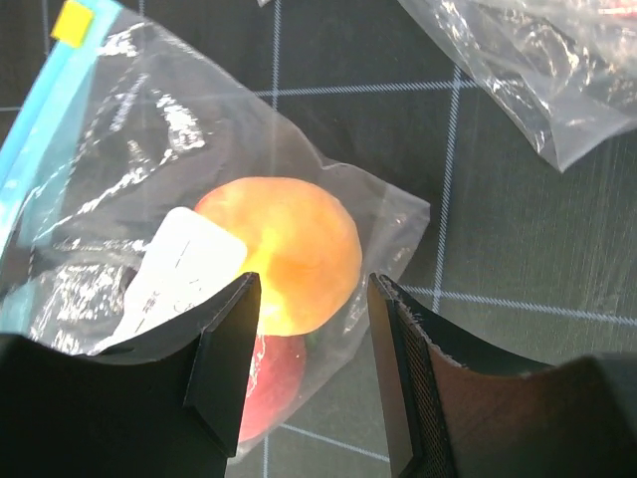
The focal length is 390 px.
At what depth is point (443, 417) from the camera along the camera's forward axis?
2.52 inches

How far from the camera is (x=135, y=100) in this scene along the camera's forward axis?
0.28 meters

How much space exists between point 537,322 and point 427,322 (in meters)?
0.13

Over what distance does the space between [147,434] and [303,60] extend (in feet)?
0.69

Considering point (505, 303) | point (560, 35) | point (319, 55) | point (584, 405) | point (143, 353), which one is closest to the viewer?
point (584, 405)

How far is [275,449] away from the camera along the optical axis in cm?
26.8

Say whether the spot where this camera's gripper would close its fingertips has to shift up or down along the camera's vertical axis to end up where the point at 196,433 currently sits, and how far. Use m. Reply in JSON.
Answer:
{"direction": "down", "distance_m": 0.021}

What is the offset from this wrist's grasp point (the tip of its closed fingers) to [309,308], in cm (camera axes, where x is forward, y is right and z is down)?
(3.4, -0.2, 1.5)

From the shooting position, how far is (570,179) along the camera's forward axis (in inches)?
7.05

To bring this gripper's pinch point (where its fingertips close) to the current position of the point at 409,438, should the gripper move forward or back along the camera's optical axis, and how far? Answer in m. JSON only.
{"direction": "back", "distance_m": 0.063}

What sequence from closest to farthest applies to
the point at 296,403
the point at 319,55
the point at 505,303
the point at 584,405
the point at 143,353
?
the point at 584,405 < the point at 143,353 < the point at 505,303 < the point at 319,55 < the point at 296,403

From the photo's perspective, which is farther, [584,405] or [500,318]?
[500,318]

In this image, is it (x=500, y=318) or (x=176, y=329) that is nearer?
(x=176, y=329)

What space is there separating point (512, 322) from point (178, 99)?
0.820 ft

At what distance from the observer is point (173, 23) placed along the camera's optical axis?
258 millimetres

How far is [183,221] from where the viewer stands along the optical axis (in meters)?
0.16

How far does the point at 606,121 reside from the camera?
15.8cm

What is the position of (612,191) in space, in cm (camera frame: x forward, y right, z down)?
(17.3, 13.1, -2.1)

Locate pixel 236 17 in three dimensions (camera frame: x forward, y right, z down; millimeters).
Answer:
(238, -52, -136)

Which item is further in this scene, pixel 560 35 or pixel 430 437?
pixel 560 35

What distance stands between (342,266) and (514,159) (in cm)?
9.8

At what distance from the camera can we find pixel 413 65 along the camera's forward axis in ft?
0.66

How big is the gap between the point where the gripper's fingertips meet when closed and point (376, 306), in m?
0.03

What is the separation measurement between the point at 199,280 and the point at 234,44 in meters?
0.16

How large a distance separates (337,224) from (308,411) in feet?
0.45

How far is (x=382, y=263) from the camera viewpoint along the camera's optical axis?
8.83 inches

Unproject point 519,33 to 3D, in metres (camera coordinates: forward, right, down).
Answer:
(0.165, 0.085, -0.088)
